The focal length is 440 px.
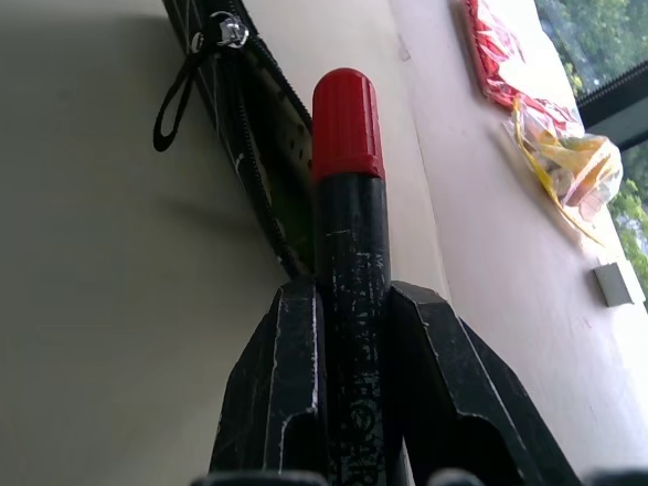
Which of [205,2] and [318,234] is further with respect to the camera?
[205,2]

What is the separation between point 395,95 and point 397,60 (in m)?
0.049

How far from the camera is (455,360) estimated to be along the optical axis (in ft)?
0.214

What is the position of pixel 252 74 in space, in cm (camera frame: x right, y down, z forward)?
(-2.8, -6.7, 17.2)

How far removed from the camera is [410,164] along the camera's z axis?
34.4cm

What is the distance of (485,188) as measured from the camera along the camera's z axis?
40.6 centimetres

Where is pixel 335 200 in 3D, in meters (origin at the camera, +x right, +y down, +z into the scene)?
(0.003, -0.009, 0.098)

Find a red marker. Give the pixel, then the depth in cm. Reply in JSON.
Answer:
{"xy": [349, 201], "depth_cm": 9.7}

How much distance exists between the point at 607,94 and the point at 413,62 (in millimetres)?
901

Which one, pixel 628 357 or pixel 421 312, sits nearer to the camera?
pixel 421 312

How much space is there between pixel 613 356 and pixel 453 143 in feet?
0.919

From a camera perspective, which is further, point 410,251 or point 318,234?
point 410,251

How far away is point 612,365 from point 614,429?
70 mm

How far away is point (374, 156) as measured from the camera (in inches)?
4.09

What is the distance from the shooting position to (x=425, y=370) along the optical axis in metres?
0.067

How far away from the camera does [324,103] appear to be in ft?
0.357

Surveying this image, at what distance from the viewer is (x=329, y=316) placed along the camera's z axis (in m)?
0.086

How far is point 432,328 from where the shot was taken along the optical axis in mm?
73
